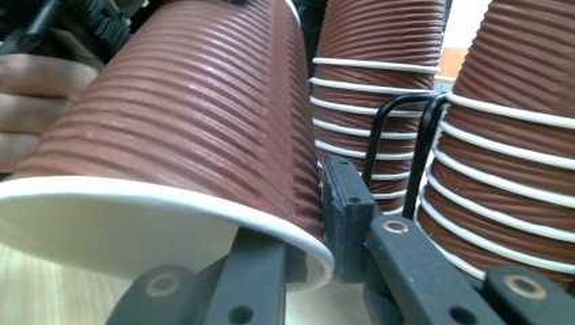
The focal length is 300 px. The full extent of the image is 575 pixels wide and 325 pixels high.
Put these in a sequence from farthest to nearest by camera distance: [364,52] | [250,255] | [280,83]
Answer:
[364,52], [280,83], [250,255]

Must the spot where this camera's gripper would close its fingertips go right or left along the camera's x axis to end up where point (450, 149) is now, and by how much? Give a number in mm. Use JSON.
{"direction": "right", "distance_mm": 71}

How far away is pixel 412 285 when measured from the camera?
0.051 metres

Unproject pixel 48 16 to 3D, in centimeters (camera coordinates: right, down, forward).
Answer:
(-9.0, -5.5, 11.1)

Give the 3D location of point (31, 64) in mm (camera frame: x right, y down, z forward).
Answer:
(-109, -42, 125)

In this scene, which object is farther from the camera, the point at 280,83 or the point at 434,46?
the point at 434,46

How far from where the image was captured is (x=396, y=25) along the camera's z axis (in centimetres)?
17.1

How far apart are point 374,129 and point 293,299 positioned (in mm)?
118

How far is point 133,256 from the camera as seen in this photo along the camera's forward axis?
128 mm

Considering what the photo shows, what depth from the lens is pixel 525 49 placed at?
114 mm

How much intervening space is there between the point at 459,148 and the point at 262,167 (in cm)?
11.0

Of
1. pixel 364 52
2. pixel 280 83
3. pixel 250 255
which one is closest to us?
pixel 250 255

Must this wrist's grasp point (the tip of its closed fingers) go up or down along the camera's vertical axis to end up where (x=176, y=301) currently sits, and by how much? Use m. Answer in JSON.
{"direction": "down", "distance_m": 0.018}

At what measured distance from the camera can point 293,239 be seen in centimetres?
6.8

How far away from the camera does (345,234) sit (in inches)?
2.94

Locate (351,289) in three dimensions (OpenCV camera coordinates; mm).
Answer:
(44, 86, 199)

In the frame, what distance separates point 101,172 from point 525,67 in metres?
0.145

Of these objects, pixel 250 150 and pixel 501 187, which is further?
pixel 501 187

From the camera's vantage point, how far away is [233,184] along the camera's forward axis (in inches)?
2.56

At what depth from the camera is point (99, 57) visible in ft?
0.482

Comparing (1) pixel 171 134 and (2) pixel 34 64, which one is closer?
(1) pixel 171 134

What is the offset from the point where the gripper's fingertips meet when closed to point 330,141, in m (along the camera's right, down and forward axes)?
(0.021, -0.021, 0.089)

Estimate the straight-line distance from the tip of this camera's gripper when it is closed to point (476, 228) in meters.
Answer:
0.083

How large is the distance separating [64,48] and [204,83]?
0.111 metres

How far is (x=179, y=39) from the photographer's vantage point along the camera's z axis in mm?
83

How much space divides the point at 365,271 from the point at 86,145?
0.072 metres

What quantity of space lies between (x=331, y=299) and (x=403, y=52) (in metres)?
0.160
